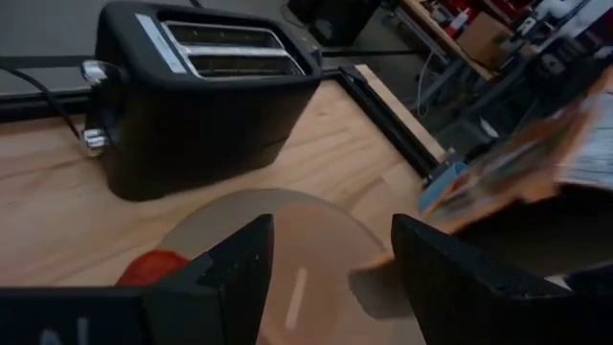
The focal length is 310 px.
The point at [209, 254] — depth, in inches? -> 2.9
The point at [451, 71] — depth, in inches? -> 109.5
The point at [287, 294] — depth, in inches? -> 14.2
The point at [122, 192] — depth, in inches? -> 12.9
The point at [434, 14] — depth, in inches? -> 102.8
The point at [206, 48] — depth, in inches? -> 12.0
